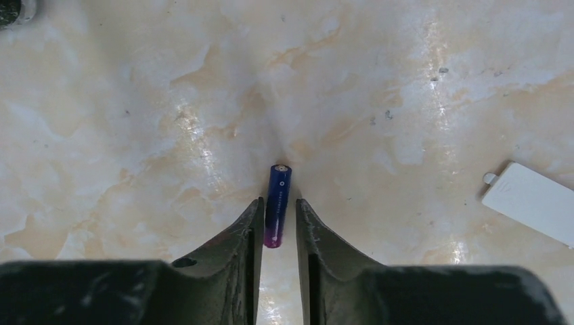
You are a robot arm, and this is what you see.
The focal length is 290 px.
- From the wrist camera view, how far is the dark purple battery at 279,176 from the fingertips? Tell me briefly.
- Straight-line range from the fingertips to the dark purple battery at 279,176: 1.8 cm.
